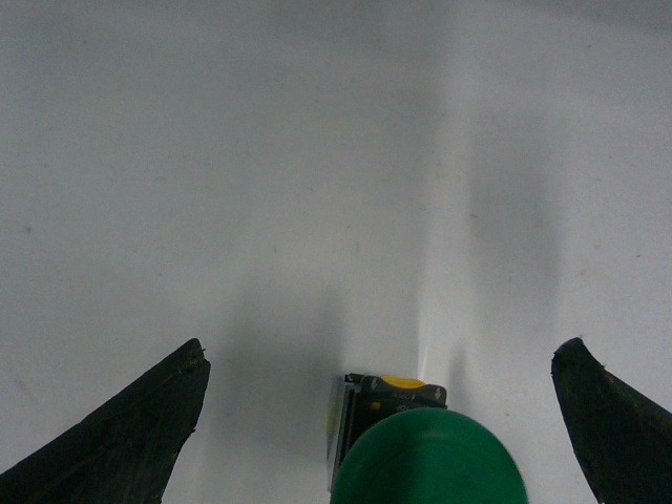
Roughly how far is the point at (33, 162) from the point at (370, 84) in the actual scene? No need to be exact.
My estimate is 13cm.
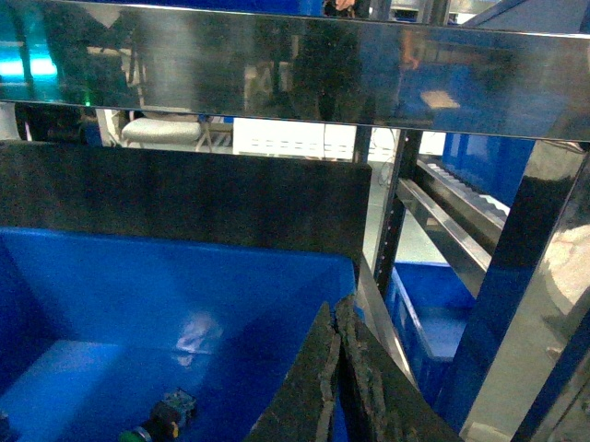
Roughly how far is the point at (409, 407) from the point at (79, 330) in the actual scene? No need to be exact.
My estimate is 56cm.
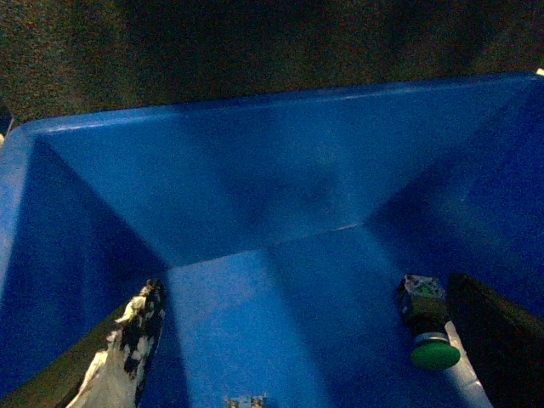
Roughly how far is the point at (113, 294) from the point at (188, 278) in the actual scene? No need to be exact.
My estimate is 7cm.
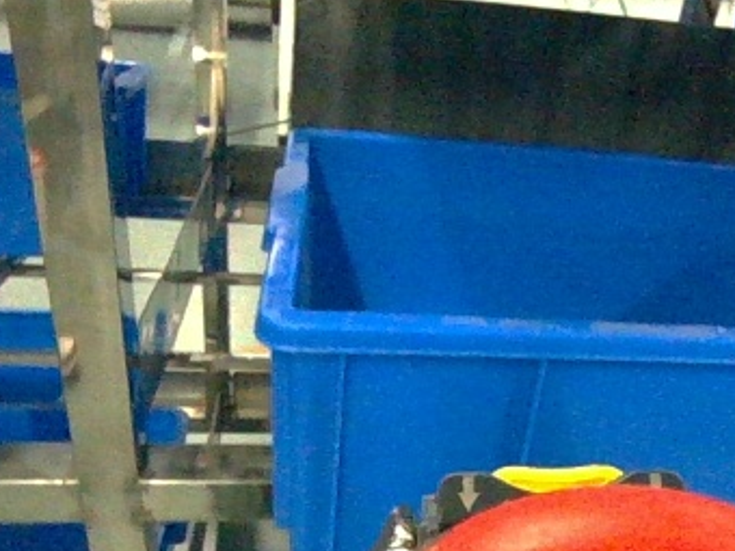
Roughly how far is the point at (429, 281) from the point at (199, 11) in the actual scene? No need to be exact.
My estimate is 52cm.
